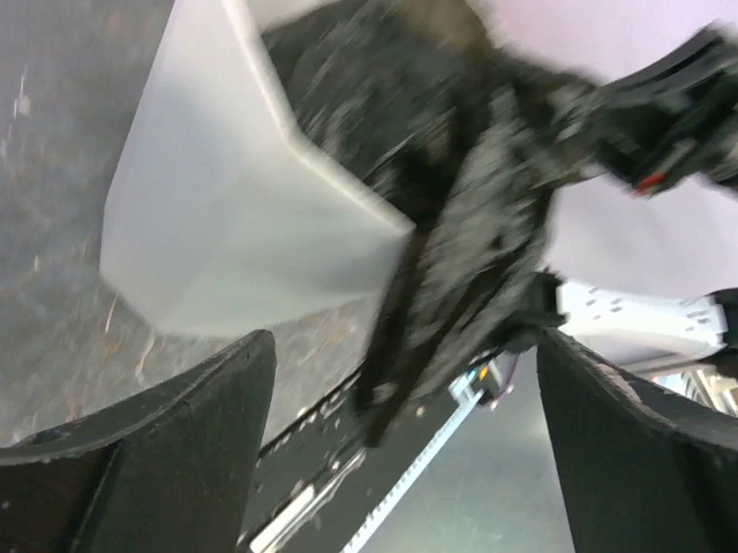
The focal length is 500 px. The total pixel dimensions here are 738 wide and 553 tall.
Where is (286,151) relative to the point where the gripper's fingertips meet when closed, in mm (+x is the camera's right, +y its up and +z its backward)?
(-39, 63, -28)

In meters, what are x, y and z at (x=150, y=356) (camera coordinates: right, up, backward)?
(-0.169, -0.063, -0.403)

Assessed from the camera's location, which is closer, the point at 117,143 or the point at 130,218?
the point at 130,218

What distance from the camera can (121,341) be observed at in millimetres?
394

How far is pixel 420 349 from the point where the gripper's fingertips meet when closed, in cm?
5.7

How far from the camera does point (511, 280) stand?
24.4 centimetres

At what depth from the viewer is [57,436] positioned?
83 millimetres

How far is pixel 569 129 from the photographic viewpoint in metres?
0.289

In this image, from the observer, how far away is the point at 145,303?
0.383 m

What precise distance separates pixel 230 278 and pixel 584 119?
0.231 m

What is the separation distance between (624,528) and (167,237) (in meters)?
0.271

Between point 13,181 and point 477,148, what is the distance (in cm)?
35.7

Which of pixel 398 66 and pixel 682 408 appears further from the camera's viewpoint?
pixel 398 66

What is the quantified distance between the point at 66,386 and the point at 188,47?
10.51 inches

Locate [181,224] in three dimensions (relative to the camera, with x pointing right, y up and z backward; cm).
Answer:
(-9.7, 2.8, -26.9)

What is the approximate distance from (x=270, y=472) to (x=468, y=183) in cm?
33.9

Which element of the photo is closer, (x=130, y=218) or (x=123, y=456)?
(x=123, y=456)

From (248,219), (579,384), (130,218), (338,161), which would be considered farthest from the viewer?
(130,218)

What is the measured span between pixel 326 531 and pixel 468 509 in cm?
19.6

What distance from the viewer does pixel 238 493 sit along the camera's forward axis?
0.119 m

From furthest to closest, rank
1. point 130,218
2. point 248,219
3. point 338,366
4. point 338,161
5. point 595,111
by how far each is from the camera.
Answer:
point 338,366
point 130,218
point 595,111
point 248,219
point 338,161

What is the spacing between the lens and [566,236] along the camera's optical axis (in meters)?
0.820

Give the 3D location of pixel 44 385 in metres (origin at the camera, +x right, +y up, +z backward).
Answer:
(-0.220, -0.074, -0.355)

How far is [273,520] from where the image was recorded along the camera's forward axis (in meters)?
0.421

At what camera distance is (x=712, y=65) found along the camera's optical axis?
0.910 feet

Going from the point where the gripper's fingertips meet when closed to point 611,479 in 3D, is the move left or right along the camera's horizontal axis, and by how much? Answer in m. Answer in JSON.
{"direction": "right", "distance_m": 0.036}

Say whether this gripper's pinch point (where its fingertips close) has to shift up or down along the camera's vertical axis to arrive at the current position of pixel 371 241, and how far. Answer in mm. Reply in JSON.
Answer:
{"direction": "up", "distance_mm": 34}
